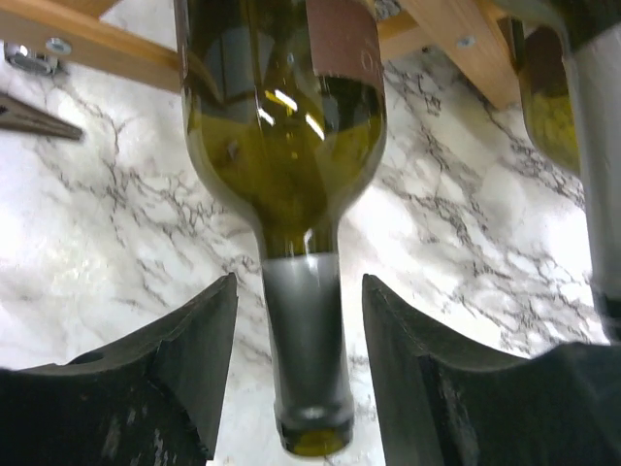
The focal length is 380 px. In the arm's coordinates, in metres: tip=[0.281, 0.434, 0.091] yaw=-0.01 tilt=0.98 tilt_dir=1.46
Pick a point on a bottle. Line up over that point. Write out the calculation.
Bottle: at (283, 77)
Where the gripper would land: (298, 285)
Error right in the image ≈ -0.009 m
Error up in the image ≈ 0.061 m
Image right, in the arm's axes = (cos(yaw), sin(yaw)) = (cos(-0.01), sin(-0.01)) = (1.000, -0.010)
Image up, in the arm's axes = (-sin(yaw), cos(yaw)) = (0.010, 1.000)
Move = error right × image right + error up × image up = -0.009 × (1.000, -0.010) + 0.061 × (0.010, 1.000) = (-0.008, 0.061) m
New position = tip + move = (0.281, 0.434) + (-0.008, 0.061) = (0.273, 0.495) m
Distance to move = √((-0.008)² + 0.061²) = 0.062 m
Lined up before moving (within 0.02 m)? 0.062 ≥ 0.02, so no
